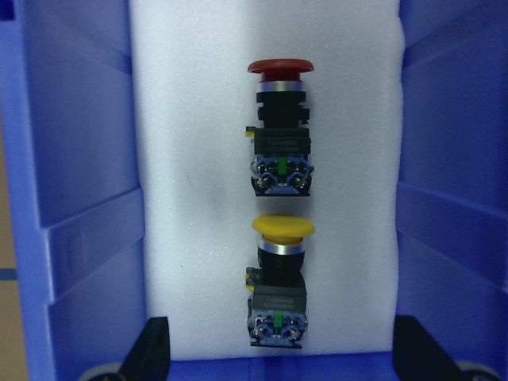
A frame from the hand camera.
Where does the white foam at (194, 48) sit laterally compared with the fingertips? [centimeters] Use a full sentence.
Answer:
Seen from the wrist camera, the white foam at (194, 48) is offset from the fingertips by 4.9 cm left.
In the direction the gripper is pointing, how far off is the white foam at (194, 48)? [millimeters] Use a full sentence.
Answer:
Moving straight along its axis, the tool tip reaches the level of the white foam at (194, 48) after 73 mm.
